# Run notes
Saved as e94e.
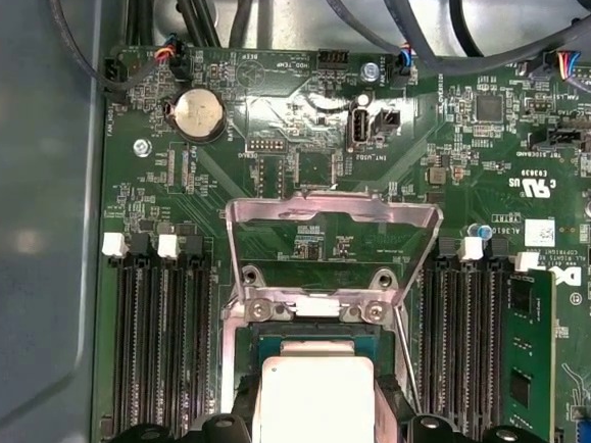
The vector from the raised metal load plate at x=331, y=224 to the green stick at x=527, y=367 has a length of ninety millimetres.
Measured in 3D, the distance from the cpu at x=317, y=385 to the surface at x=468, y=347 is sixty-six millimetres.
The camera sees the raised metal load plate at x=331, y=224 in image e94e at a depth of one hundred sixty-eight millimetres.
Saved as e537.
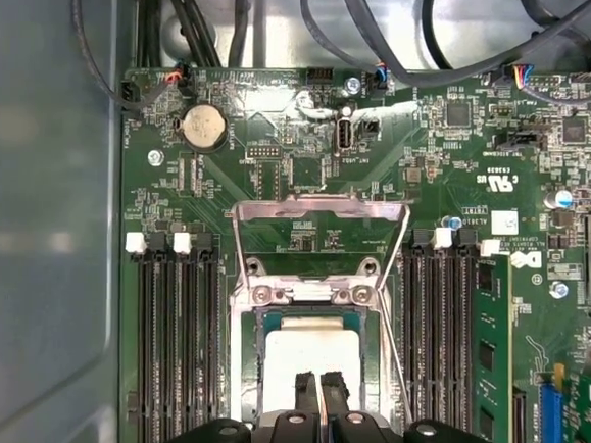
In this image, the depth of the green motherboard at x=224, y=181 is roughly one hundred ninety-three millimetres.
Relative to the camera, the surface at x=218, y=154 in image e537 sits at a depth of one hundred ninety-three millimetres.
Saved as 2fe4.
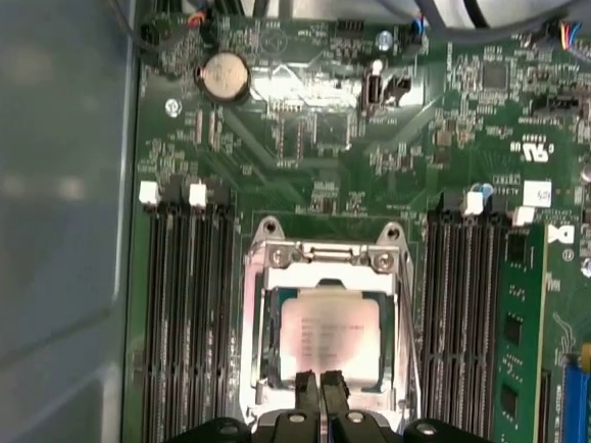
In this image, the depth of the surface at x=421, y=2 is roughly one hundred fifty millimetres.
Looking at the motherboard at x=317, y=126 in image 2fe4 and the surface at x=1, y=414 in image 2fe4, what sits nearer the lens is the surface at x=1, y=414 in image 2fe4.
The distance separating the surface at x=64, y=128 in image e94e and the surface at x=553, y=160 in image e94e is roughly one hundred ninety-four millimetres.
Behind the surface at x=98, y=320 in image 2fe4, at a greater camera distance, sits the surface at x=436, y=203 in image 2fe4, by twenty-four millimetres.
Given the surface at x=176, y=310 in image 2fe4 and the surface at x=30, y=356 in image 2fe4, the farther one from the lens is the surface at x=176, y=310 in image 2fe4.
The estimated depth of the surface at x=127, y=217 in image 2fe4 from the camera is one hundred seventy-nine millimetres.
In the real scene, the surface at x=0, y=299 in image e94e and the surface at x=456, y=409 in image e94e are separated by one hundred sixty-seven millimetres, point to point.
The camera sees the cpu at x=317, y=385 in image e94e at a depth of one hundred fifty-one millimetres.
